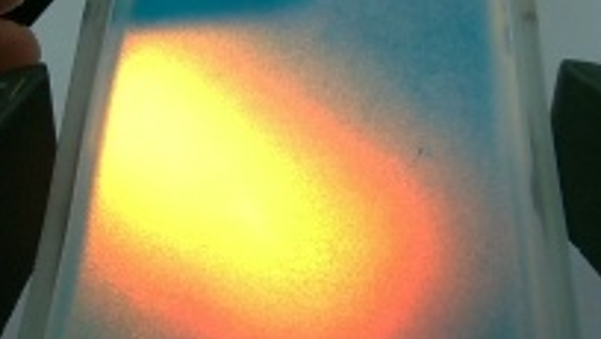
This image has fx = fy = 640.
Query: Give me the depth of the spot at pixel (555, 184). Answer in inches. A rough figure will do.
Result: About 4 in.
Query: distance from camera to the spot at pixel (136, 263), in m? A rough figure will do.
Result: About 0.08 m from the camera.
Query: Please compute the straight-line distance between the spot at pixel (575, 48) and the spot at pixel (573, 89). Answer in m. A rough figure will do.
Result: Somewhere around 0.10 m.
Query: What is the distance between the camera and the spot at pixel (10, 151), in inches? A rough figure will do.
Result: It's about 3 in away.
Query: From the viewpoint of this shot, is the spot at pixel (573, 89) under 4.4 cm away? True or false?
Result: false
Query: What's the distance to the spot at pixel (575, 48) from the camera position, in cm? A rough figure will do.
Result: I'd say 19 cm.
